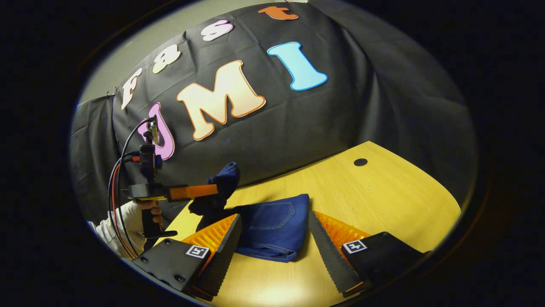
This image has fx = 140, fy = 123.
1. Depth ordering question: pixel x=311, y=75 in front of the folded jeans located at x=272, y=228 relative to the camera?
no
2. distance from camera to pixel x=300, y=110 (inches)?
~20.1 inches
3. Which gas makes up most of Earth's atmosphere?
Nitrogen
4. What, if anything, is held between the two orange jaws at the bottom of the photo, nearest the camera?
Nothing is gripped
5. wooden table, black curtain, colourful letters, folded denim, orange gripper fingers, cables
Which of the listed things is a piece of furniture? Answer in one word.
Table
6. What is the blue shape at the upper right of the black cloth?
A letter I
